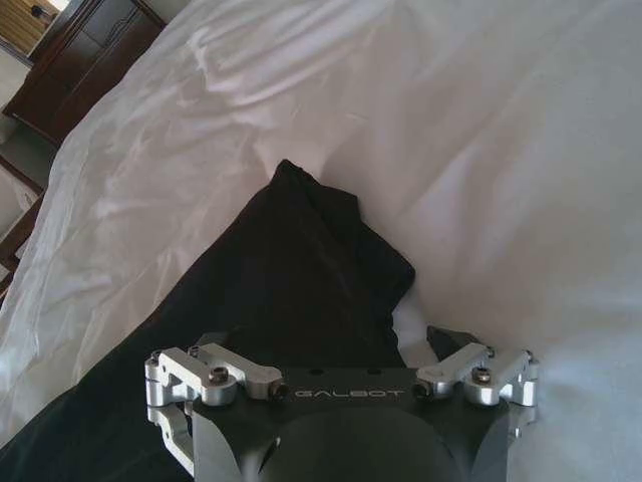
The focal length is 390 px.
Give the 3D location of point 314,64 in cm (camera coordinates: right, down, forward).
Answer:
(-0.3, -20.0, 43.6)

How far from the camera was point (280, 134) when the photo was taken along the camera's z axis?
0.410 metres

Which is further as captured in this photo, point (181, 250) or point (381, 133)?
point (181, 250)

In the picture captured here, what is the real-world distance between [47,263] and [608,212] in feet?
2.604

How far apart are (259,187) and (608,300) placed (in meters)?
0.301

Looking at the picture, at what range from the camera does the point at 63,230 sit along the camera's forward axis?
2.458ft

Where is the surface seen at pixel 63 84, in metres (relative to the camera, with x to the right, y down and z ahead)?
(-1.695, -1.069, 2.603)

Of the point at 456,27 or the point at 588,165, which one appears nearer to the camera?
the point at 588,165

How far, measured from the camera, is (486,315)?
0.584 ft

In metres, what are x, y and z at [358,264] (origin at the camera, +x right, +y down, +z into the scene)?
(0.025, 0.012, 0.240)

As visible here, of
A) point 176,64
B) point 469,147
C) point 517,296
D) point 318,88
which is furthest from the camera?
point 176,64

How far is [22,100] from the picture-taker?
8.455ft

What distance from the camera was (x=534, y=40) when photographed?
8.98 inches

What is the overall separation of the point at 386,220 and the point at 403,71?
0.435 feet

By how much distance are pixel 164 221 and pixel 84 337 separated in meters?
0.162

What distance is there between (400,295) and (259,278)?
107 millimetres

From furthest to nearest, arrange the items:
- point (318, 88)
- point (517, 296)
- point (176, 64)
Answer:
point (176, 64)
point (318, 88)
point (517, 296)

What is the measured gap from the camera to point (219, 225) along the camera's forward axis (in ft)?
1.294

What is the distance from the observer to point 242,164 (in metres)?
0.443

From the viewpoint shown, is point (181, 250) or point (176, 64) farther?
point (176, 64)

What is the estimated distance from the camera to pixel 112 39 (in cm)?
256.1

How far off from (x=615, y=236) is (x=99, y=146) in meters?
1.048

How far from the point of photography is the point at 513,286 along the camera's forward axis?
0.568ft
